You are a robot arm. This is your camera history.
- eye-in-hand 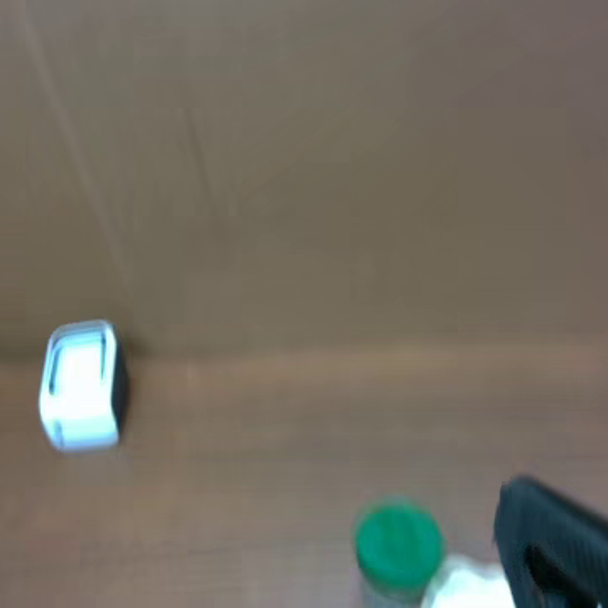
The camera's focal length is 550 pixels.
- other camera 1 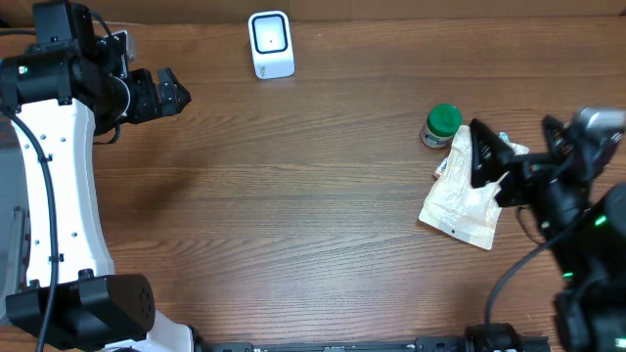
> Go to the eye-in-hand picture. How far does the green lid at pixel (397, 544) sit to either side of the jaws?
Compared with the fingertips, the green lid at pixel (397, 544) sits off to the side by 4.7 in right.
